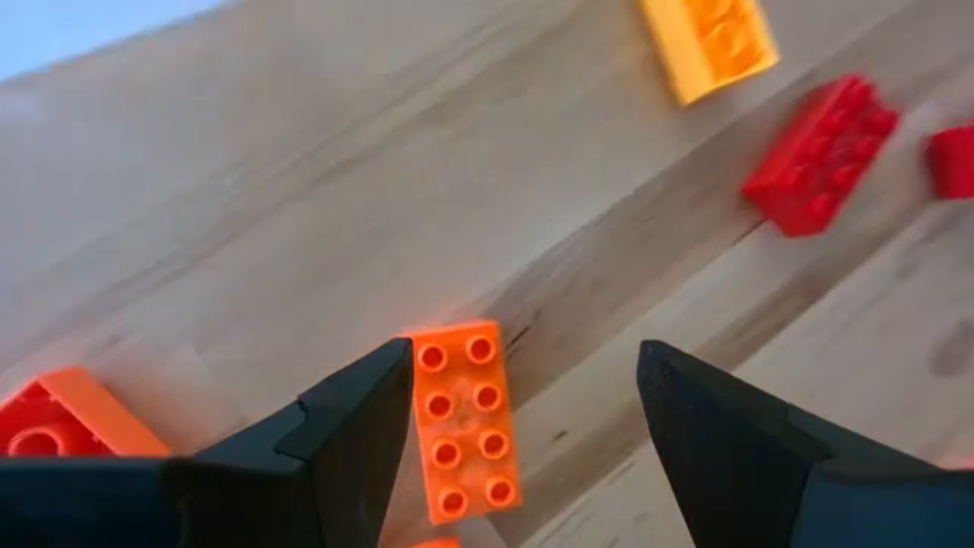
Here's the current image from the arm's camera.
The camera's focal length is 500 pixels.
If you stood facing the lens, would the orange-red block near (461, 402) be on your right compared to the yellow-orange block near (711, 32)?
Yes.
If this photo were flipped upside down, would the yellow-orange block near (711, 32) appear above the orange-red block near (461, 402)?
No.
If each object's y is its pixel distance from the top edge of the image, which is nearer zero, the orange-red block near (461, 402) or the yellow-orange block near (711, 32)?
The yellow-orange block.
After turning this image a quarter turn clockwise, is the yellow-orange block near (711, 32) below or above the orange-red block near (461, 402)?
Below.
